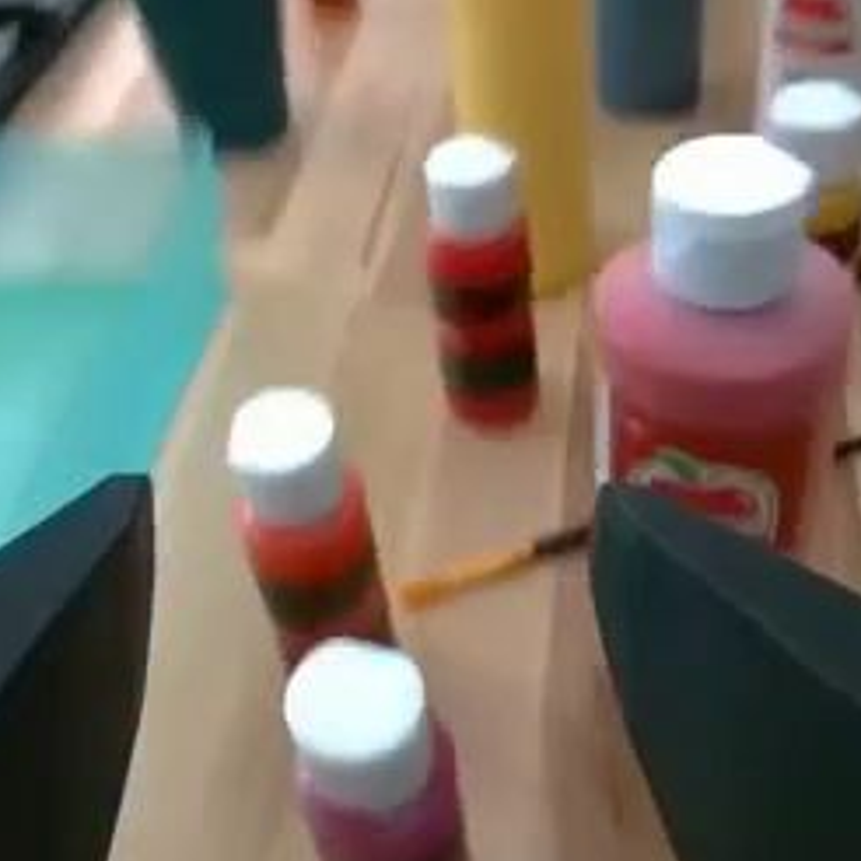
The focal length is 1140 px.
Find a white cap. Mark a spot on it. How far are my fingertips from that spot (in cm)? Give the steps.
Where the fingertips would meet: pixel (371, 550), depth ≈ 11.0 cm
White cap: pixel (729, 204), depth ≈ 20.3 cm
Ahead = object depth - fingertip depth = 20.3 - 11.0 = 9.3 cm
Right of the fingertips ≈ 7.3 cm
Down from the fingertips ≈ -4.6 cm
Straight-line distance = √(ahead² + right² + down²) = √(9.3² + 7.3² + (-4.6)²) = 12.7 cm
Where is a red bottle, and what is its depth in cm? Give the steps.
Position in the image: (481, 243)
Edges: (433, 284), (530, 278)
Size in the image = √((530 - 433)² + (284 - 278)²) = 97 px
Physical size ≈ 3.1 cm
Distance from the camera = focal length × physical size / size in the image = 1140 × 3.1 / 97 = 36.4 cm
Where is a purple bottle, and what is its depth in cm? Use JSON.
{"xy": [379, 785], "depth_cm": 20.7}
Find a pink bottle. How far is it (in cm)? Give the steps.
Position in the image: (722, 302)
Edges: (598, 315), (846, 356)
Size in the image = √((846 - 598)² + (356 - 315)²) = 251 px
Physical size ≈ 4.6 cm
Distance from the camera = focal length × physical size / size in the image = 1140 × 4.6 / 251 = 20.9 cm
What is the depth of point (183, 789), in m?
0.313
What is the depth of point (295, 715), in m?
0.212
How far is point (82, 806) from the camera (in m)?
0.083
